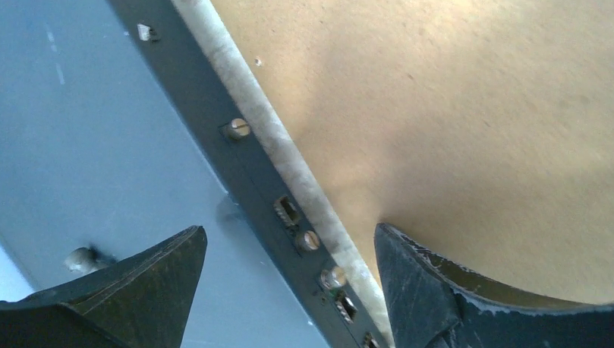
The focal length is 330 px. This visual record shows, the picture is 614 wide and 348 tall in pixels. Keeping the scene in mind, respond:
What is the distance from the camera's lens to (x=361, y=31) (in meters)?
0.14

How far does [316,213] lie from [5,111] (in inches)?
8.33

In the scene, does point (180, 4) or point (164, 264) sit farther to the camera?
point (180, 4)

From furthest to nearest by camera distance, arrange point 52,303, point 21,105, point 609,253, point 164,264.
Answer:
point 21,105
point 609,253
point 164,264
point 52,303

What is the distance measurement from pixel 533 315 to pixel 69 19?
20.4cm

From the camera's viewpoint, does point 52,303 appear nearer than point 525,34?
Yes

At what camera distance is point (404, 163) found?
154mm

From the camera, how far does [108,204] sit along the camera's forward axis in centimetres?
19.7

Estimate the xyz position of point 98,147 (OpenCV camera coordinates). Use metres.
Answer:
(-0.116, -0.015, 0.181)

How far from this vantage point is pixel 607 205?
12.5 cm

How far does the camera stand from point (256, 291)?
166 mm

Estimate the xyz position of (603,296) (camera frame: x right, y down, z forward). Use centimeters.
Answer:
(12.6, 5.2, 13.7)

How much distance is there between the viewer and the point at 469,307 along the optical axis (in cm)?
6.6

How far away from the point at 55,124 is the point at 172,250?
143 mm

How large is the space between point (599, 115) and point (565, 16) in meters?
0.04

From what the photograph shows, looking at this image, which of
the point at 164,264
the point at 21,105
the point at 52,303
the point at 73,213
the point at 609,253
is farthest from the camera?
the point at 73,213

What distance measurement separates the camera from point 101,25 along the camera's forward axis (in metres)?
0.15

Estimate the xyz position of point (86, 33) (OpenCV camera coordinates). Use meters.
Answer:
(-0.104, -0.066, 0.153)

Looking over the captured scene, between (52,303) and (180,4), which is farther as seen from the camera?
(180,4)

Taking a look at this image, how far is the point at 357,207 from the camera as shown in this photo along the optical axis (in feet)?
0.57

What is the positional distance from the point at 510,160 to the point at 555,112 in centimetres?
2.4

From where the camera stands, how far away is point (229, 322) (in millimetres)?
185

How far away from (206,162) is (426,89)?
0.337 ft
